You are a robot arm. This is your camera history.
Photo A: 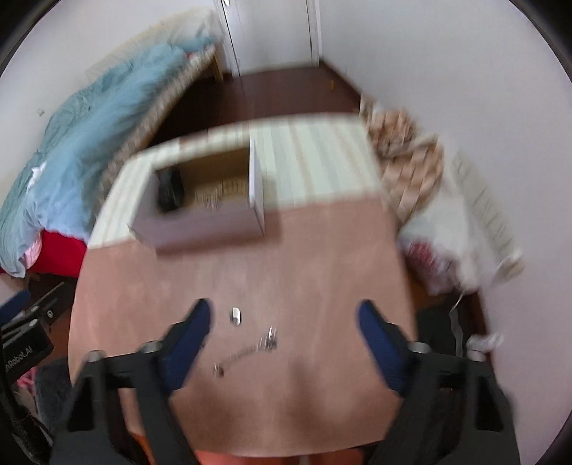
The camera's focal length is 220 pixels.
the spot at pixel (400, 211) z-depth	24.3 inches
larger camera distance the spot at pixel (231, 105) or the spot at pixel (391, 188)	the spot at pixel (231, 105)
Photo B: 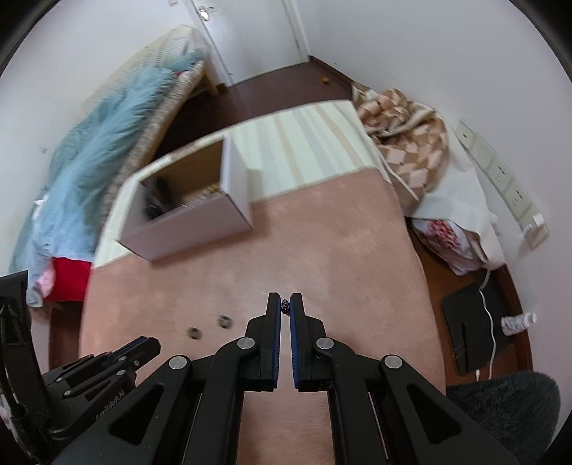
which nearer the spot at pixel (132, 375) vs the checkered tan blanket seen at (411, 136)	the spot at pixel (132, 375)
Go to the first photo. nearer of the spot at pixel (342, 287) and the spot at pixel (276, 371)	the spot at pixel (276, 371)
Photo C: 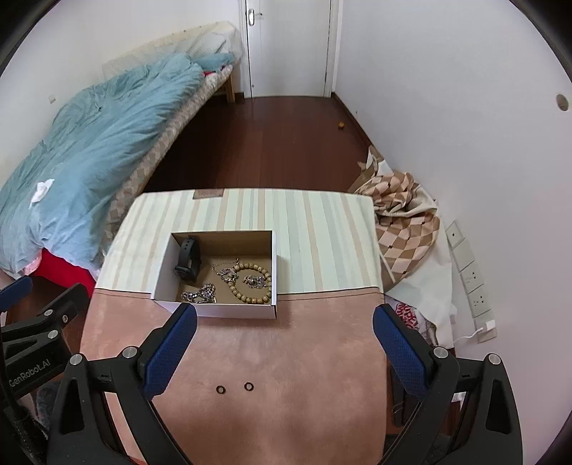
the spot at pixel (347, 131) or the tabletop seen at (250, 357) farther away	the spot at pixel (347, 131)
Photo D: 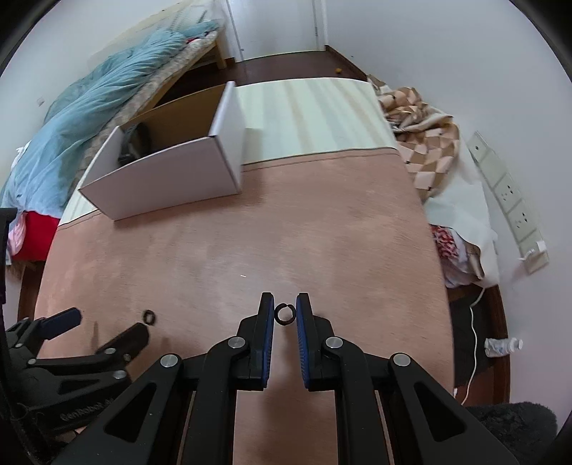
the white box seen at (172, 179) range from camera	7.0 inches
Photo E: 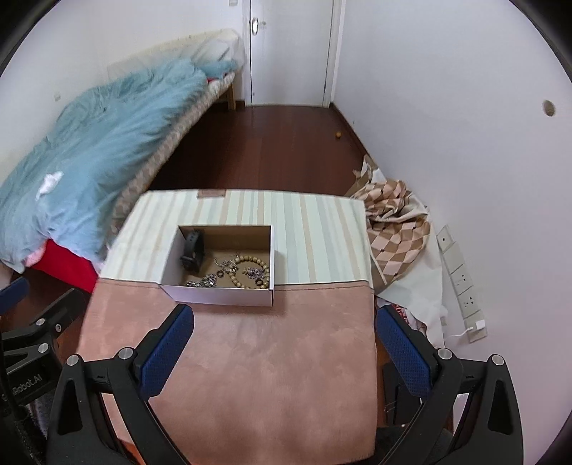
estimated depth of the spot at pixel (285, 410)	10.2 inches
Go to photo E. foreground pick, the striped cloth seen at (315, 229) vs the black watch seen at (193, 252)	the black watch
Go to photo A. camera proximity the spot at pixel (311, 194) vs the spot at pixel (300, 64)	the spot at pixel (311, 194)
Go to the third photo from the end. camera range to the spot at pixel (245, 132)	59.9 inches
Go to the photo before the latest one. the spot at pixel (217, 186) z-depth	7.7 inches
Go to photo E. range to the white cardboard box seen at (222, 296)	12.8 inches
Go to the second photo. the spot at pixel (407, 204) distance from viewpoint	22.8 inches
